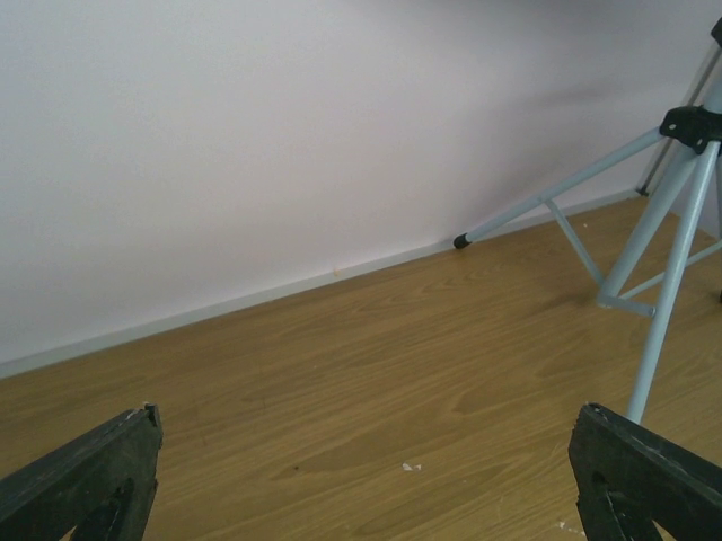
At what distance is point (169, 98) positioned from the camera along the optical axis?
1.303 feet

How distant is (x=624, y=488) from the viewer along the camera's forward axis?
76 millimetres

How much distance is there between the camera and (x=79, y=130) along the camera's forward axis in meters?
0.382

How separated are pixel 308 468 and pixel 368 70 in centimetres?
40.2

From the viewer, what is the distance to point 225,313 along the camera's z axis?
0.546 metres

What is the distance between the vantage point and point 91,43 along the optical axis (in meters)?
0.348

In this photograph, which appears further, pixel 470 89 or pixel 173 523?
pixel 470 89

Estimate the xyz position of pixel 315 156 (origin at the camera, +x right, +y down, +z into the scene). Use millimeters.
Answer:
(-50, -134, 499)

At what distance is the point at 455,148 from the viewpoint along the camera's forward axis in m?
0.581

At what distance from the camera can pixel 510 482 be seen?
407mm

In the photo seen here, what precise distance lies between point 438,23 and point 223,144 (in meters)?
0.257

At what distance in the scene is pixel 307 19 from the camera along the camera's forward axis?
15.94 inches

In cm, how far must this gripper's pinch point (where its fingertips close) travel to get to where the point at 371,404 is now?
38.1

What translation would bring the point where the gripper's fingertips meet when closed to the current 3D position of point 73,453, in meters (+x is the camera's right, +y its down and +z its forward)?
(-0.047, -0.005, -0.024)

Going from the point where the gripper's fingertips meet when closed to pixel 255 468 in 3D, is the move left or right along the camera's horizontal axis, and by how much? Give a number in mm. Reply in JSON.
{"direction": "left", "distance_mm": 97}

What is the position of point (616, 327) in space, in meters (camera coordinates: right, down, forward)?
(0.325, 0.066, 0.555)

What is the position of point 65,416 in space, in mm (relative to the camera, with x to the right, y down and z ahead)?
(-292, 141, 436)

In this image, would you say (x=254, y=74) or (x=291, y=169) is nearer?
(x=254, y=74)

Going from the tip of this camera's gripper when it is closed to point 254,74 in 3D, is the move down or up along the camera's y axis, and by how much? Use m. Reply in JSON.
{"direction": "up", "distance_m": 0.224}

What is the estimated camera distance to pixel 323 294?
0.578m

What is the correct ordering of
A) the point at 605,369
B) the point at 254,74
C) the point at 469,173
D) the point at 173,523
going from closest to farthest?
the point at 173,523, the point at 254,74, the point at 605,369, the point at 469,173

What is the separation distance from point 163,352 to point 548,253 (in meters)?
0.545

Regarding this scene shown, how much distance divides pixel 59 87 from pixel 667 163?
908 mm

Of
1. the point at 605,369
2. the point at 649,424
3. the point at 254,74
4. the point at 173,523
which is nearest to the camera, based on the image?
the point at 173,523

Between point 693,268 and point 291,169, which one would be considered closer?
point 291,169

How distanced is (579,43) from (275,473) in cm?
61.7

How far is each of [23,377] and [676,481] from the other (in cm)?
57.8
